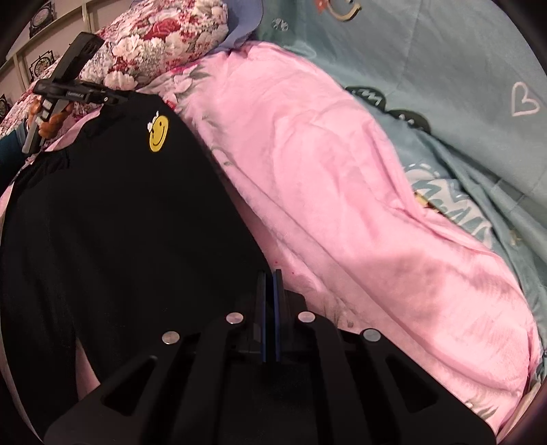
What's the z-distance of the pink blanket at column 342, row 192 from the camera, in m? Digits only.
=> 0.171
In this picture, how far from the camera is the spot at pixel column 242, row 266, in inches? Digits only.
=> 5.6
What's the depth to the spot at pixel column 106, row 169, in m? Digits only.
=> 0.175
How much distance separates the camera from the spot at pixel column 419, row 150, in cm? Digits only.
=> 20.4
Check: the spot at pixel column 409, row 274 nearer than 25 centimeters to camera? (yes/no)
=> Yes.
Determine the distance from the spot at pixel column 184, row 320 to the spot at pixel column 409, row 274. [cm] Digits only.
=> 17.3
